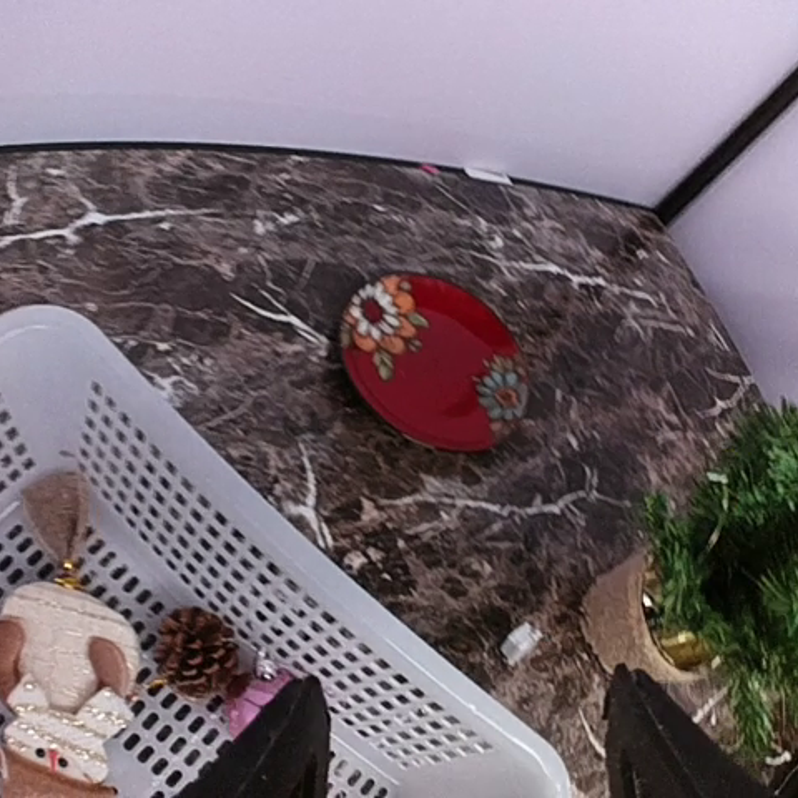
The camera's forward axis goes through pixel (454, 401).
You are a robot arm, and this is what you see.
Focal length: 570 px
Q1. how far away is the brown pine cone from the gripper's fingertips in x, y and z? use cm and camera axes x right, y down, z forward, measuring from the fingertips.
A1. (-12.2, 6.4, 13.7)

